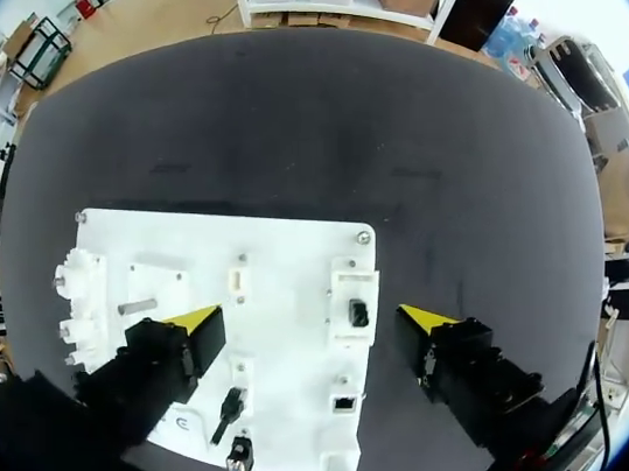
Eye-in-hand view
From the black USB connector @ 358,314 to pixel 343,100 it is 7.0 inches.
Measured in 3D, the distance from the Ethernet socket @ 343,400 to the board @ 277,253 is 4.7 inches.
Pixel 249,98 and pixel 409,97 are 6.0 inches apart.
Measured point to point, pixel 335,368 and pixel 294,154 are 6.7 inches apart.
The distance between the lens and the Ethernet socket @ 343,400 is 5.8 inches.
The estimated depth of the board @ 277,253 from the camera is 6.9 inches.
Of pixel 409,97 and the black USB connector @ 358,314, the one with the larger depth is pixel 409,97.
